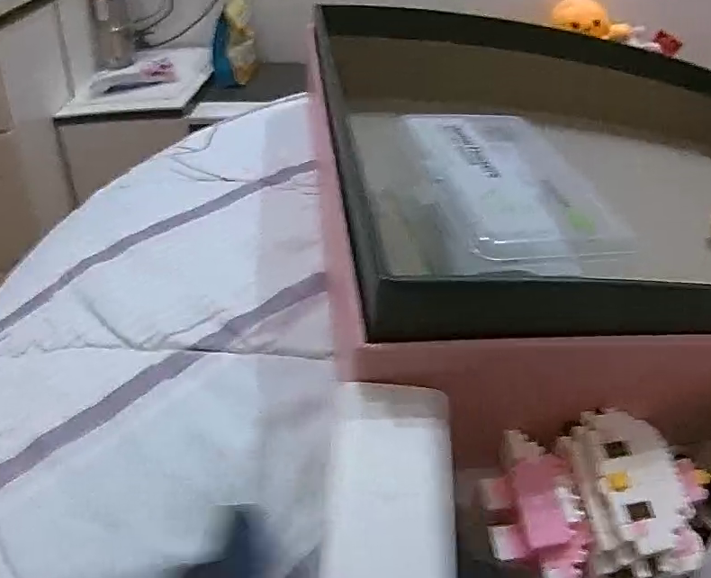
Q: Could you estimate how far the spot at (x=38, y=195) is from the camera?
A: ~98.3 cm
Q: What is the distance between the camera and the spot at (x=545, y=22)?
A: ~119.4 cm
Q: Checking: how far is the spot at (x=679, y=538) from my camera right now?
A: ~9.4 cm
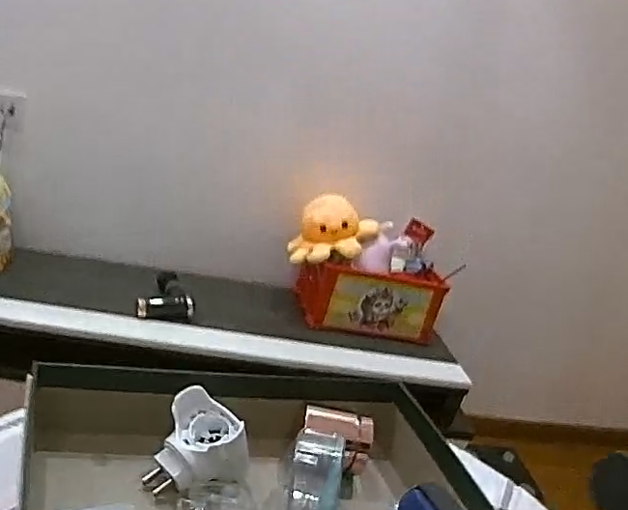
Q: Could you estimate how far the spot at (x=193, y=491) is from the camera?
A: ~34.1 cm
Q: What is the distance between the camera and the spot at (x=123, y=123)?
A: ~130.6 cm
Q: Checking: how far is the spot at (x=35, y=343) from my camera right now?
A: ~105.9 cm
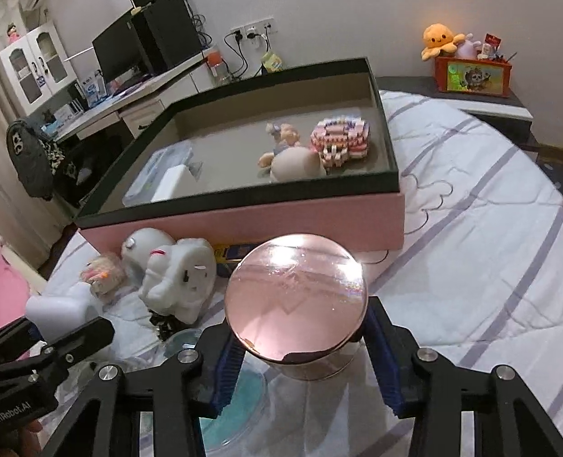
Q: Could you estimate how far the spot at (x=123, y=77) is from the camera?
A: ~148.1 cm
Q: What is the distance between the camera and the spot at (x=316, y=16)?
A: ~100.0 cm
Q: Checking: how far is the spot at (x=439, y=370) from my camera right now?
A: ~6.2 cm
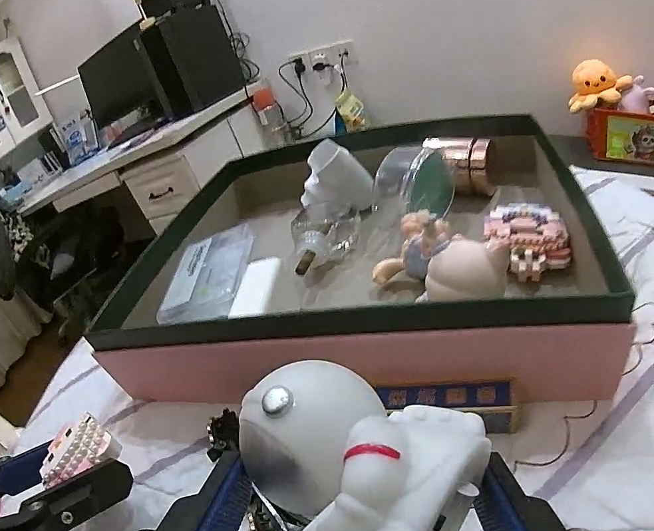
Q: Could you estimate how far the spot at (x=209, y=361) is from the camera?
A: ~18.7 cm
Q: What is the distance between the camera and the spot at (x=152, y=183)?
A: ~119.7 cm
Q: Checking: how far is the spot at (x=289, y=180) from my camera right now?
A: ~37.5 cm
